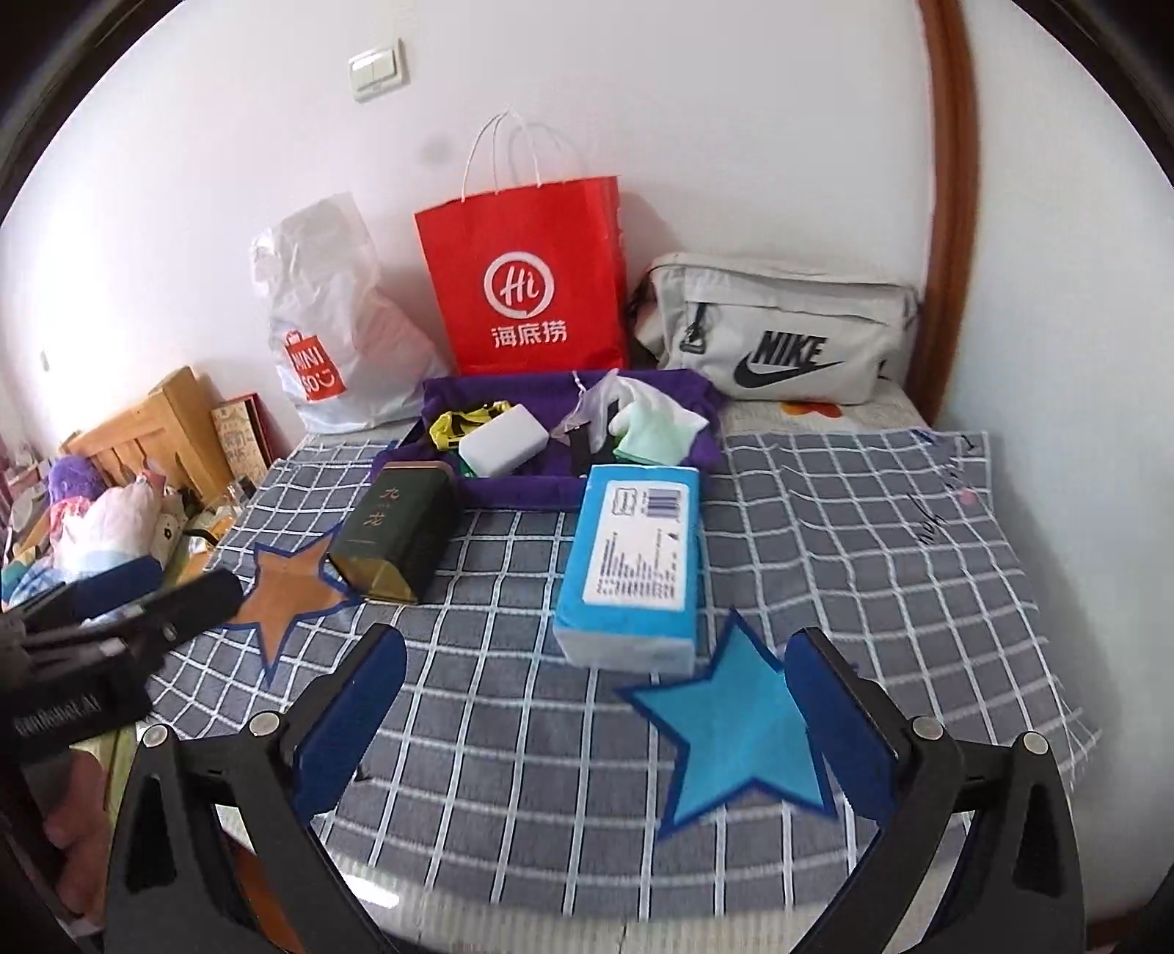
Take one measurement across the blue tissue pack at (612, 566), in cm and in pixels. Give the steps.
Actual size: about 8.8 cm
Edges: (567, 564), (697, 572)
Size in the image = sqrt((697 - 567)^2 + (572 - 564)^2) = 130 px
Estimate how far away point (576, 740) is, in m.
0.265
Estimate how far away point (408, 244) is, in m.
0.555
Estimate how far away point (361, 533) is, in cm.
34.1
